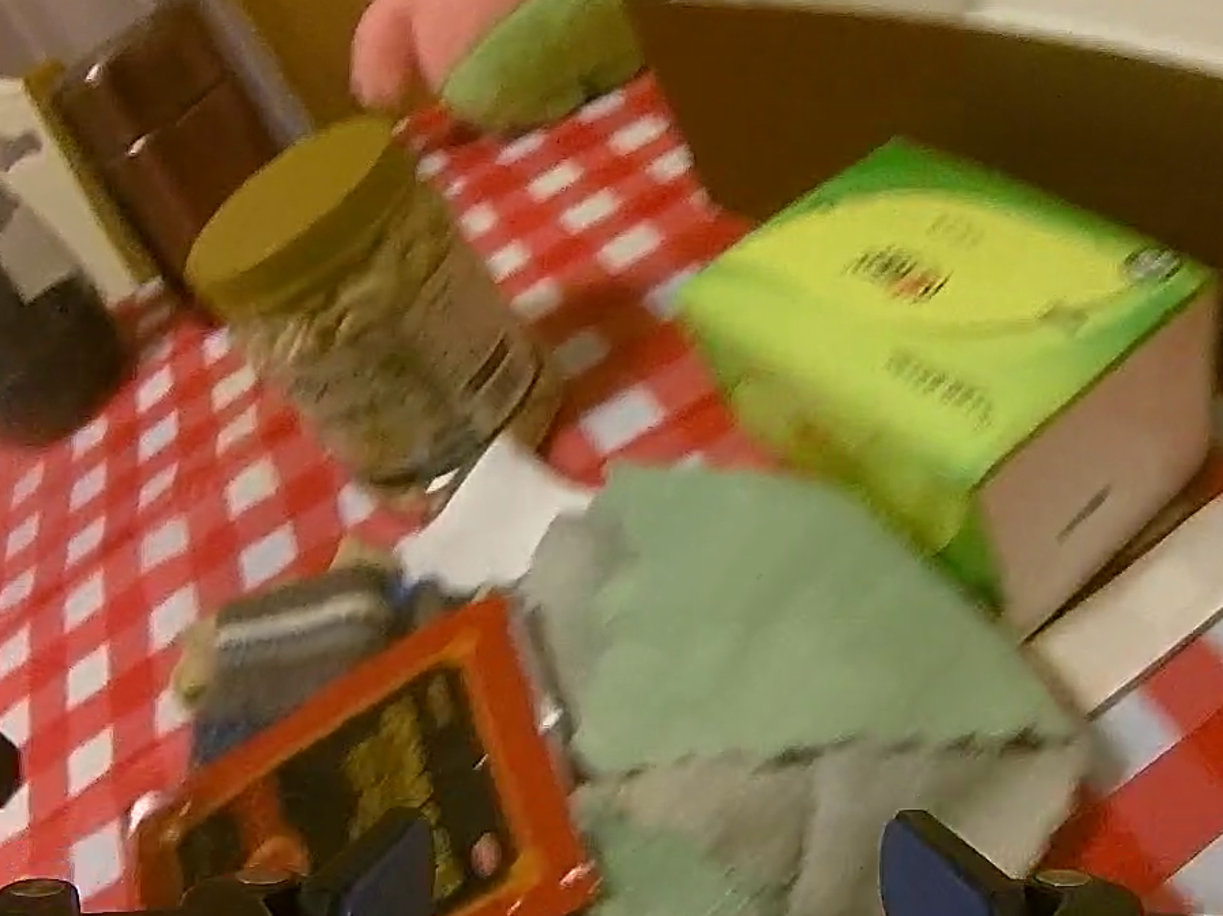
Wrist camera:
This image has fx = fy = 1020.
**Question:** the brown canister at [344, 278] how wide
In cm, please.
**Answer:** ~8.7 cm

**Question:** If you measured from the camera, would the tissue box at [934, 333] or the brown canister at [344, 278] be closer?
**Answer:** the tissue box

